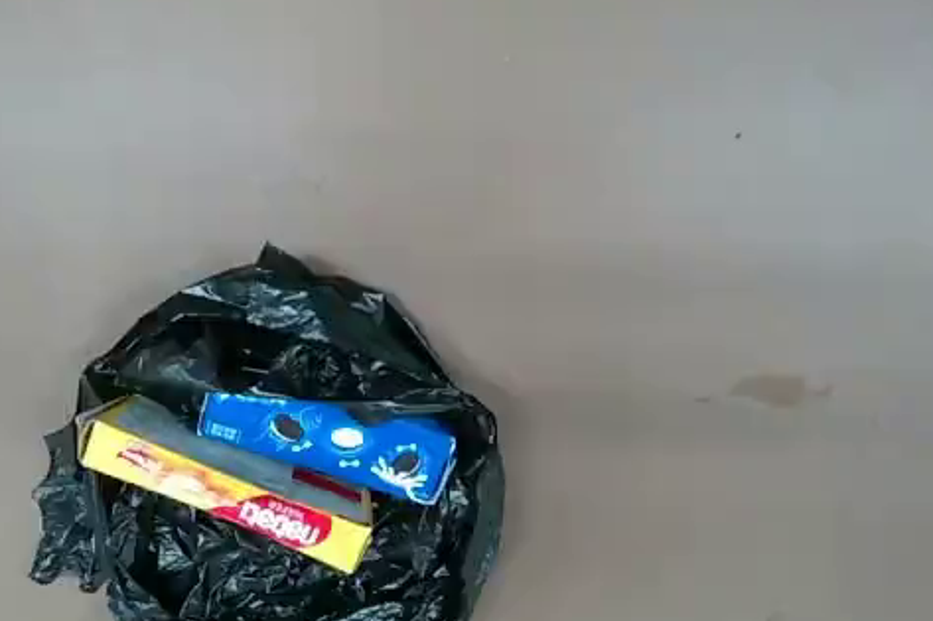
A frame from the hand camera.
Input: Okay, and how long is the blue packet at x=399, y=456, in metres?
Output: About 0.175 m
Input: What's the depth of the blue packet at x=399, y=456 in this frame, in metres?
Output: About 0.537 m
